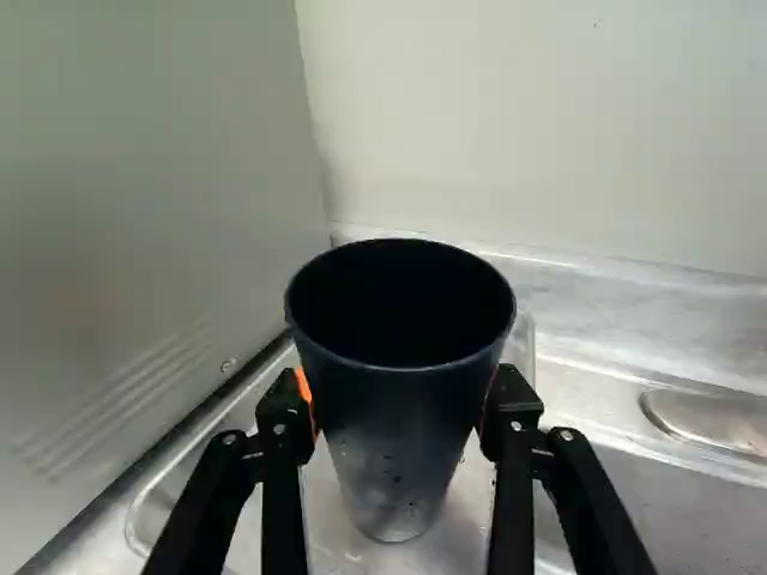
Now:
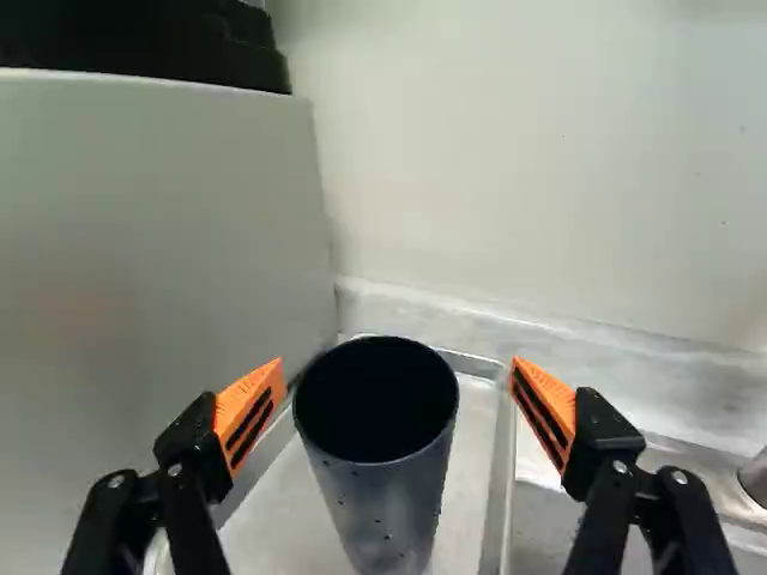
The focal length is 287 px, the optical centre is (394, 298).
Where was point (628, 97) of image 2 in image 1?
out of view
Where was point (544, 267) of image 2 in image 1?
[569, 196]
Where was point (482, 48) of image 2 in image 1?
out of view
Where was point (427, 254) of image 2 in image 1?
[433, 189]
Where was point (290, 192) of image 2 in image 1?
[271, 99]
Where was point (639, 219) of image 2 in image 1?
[684, 128]
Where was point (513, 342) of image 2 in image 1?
[532, 283]
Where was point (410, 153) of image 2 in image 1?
[413, 61]
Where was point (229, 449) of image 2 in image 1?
on the gripper
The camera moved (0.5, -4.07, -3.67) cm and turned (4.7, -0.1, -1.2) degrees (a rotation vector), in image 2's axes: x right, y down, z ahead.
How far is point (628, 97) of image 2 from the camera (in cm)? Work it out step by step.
Same point in image 1: out of view, so can't triangulate
Estimated depth ≈ 24.5 cm
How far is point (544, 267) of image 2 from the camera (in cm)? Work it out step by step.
Same point in image 1: (569, 196)
Lens distortion: small
Without the rotation = (569, 196) rotated by (-4.7, 0.1, 1.2) degrees = (567, 225)
Disparity in y = 225 − 267 = -42 px
Pixels from centre = 225 − 298 = -73 px
Depth = (focal length × move down − pixels from centre × move ahead) ÷ disparity = (287 × (-4.07) − (-73) × (-3.67)) ÷ (-42) = (-1168.09 − 267.91) ÷ (-42) = -1436 ÷ (-42) = 34.2 cm
